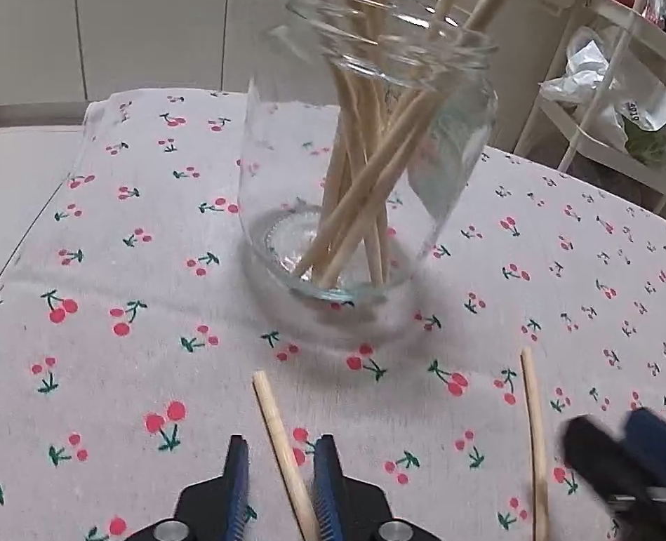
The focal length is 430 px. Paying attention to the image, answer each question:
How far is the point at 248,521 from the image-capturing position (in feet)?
0.37

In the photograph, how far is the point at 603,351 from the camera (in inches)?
7.95

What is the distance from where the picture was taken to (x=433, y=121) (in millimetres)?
126

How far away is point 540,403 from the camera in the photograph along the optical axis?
0.17 m

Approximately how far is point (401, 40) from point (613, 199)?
315 mm

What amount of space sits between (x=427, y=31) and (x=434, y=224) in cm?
7.5

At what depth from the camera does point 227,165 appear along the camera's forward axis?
228 mm

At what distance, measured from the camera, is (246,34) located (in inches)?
34.31

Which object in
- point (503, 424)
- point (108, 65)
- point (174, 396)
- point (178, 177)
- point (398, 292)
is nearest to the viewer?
point (174, 396)

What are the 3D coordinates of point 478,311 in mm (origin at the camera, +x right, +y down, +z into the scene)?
(69, 17, 198)

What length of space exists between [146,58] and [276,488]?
107.0 cm

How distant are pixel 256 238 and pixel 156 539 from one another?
0.13 metres

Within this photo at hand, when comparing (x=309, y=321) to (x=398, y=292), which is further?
(x=398, y=292)

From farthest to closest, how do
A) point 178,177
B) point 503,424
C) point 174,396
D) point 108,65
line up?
point 108,65
point 178,177
point 503,424
point 174,396

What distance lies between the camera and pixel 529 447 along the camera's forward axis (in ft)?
0.50

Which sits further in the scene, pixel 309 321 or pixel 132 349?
pixel 309 321

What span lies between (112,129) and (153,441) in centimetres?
20.2

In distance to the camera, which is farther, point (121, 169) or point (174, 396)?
point (121, 169)

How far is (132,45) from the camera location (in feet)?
2.85

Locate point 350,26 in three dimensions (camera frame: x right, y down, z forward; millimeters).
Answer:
(7, -69, 108)

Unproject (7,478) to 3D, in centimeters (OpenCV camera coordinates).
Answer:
(-10.4, 6.4, 9.7)

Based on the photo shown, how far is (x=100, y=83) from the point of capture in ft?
3.07

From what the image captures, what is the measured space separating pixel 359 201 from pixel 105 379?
0.11 m
